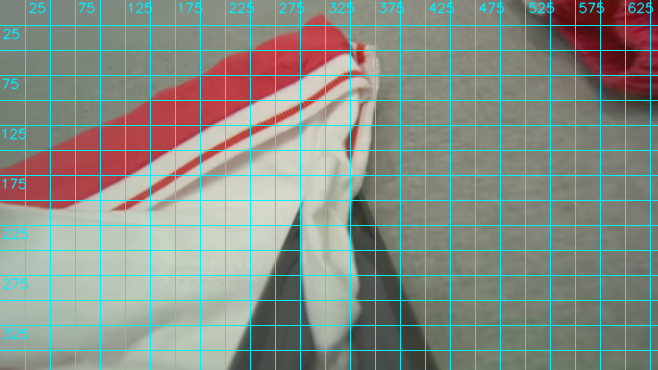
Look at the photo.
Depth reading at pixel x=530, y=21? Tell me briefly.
It's 13.3 cm away.
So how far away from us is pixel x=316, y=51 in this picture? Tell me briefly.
About 12.6 cm.
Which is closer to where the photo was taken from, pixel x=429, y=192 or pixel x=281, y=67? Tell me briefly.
The nearer one is pixel x=429, y=192.
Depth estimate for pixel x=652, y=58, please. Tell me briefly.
About 8.2 cm.
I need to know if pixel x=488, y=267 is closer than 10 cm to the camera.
yes
